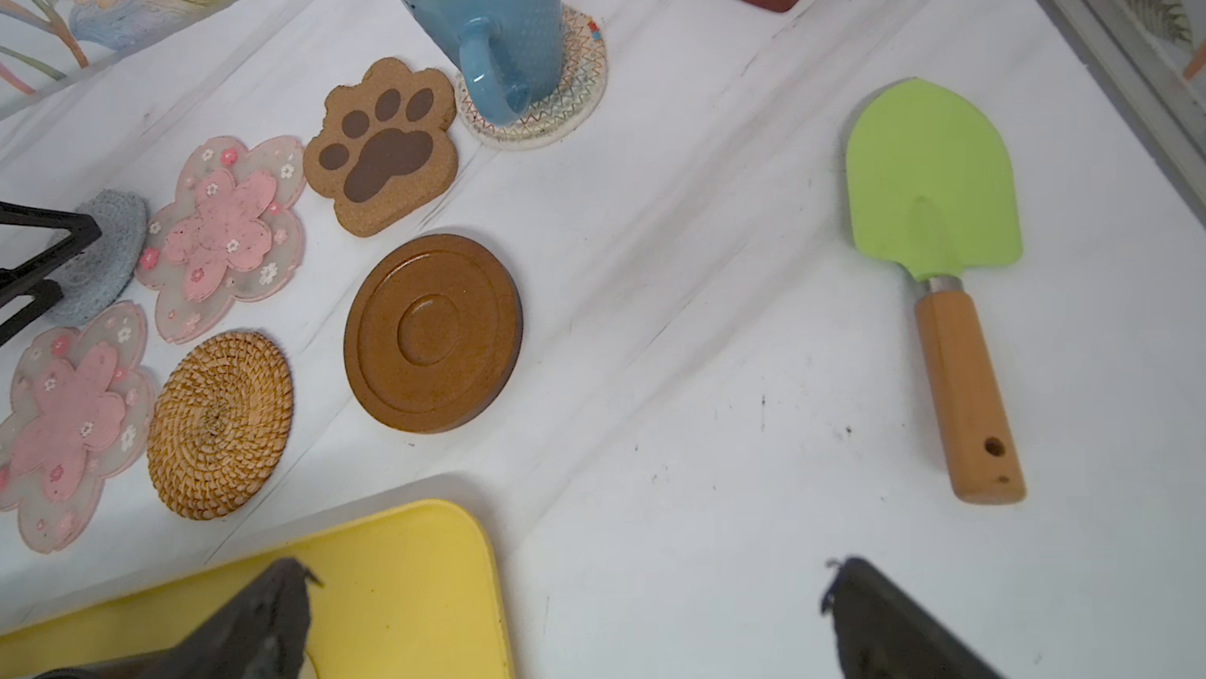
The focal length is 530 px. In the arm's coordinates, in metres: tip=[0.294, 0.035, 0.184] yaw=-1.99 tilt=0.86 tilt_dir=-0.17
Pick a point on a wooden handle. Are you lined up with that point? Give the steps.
Wooden handle: pixel (966, 399)
Where the gripper would land if lowered vertically: (658, 531)
Gap right in the picture ≈ 0.126 m
Gap up in the picture ≈ 0.046 m
Picture right, in the arm's axes = (cos(yaw), sin(yaw)) = (cos(-1.99), sin(-1.99)) = (-0.407, -0.913)
Picture up, in the arm's axes = (-sin(yaw), cos(yaw)) = (0.913, -0.407)
Move = gap right × picture right + gap up × picture up = 0.126 × (-0.407, -0.913) + 0.046 × (0.913, -0.407) = (-0.009, -0.134) m
Target = tip + move = (0.294, 0.035) + (-0.009, -0.134) = (0.285, -0.099) m
Length of the move = √((-0.009)² + (-0.134)²) = 0.134 m
Lined up (within 0.02 m)? 0.134 ≥ 0.02, so no
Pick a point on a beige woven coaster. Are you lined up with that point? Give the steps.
Beige woven coaster: pixel (220, 425)
Where the gripper would land if lowered vertically: (658, 531)
Gap right in the picture ≈ -0.265 m
Gap up in the picture ≈ 0.055 m
Picture right, in the arm's axes = (cos(yaw), sin(yaw)) = (cos(-1.99), sin(-1.99)) = (-0.407, -0.913)
Picture up, in the arm's axes = (-sin(yaw), cos(yaw)) = (0.913, -0.407)
Move = gap right × picture right + gap up × picture up = -0.265 × (-0.407, -0.913) + 0.055 × (0.913, -0.407) = (0.158, 0.220) m
Target = tip + move = (0.294, 0.035) + (0.158, 0.220) = (0.452, 0.255) m
Length of the move = √(0.158² + 0.220²) = 0.271 m
Lined up (within 0.02 m)? 0.271 ≥ 0.02, so no
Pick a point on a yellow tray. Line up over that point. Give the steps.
Yellow tray: pixel (405, 634)
Where the gripper would land if lowered vertically: (658, 531)
Gap right in the picture ≈ -0.128 m
Gap up in the picture ≈ -0.045 m
Picture right, in the arm's axes = (cos(yaw), sin(yaw)) = (cos(-1.99), sin(-1.99)) = (-0.407, -0.913)
Picture up, in the arm's axes = (-sin(yaw), cos(yaw)) = (0.913, -0.407)
Move = gap right × picture right + gap up × picture up = -0.128 × (-0.407, -0.913) + (-0.045) × (0.913, -0.407) = (0.011, 0.135) m
Target = tip + move = (0.294, 0.035) + (0.011, 0.135) = (0.305, 0.170) m
Length of the move = √(0.011² + 0.135²) = 0.135 m
Lined up to begin with (within 0.02 m)? 0.135 ≥ 0.02, so no
